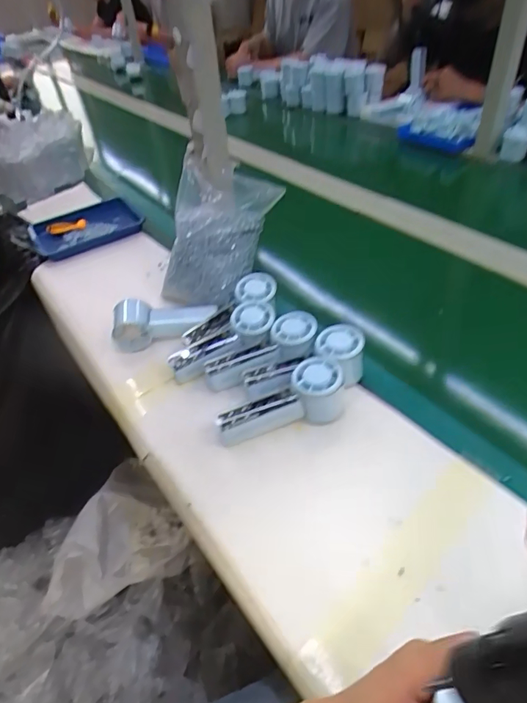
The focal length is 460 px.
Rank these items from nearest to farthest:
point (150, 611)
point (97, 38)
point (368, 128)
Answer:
1. point (150, 611)
2. point (368, 128)
3. point (97, 38)

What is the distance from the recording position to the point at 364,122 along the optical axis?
47.35 inches

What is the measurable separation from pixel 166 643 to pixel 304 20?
6.024 ft

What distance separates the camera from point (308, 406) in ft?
1.765

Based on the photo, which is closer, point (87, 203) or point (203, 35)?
point (203, 35)

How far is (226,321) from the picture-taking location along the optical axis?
0.639 m

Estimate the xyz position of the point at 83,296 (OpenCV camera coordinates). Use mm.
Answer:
(-326, -99, 832)

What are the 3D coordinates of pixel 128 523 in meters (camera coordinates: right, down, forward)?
(-0.345, 0.439, 1.170)

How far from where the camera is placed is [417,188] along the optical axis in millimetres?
1213

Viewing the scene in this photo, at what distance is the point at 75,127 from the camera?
1.056 m

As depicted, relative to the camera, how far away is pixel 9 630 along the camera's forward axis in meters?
1.015

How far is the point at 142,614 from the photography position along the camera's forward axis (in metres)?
1.070

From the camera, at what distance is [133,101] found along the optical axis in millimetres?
1579

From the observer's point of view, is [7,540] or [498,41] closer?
[498,41]

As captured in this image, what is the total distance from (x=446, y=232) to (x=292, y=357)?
19.02 inches

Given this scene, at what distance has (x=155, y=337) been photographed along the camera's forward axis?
661 millimetres

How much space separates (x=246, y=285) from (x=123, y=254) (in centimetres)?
33.8

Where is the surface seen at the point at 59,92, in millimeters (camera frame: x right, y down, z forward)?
(-1055, -1336, 2373)

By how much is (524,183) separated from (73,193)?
38.63 inches

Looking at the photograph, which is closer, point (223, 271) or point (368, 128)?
point (223, 271)

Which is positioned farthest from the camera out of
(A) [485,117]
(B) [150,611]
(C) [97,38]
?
(C) [97,38]

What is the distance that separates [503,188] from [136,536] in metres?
1.195

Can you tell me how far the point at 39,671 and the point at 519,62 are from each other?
1.560m
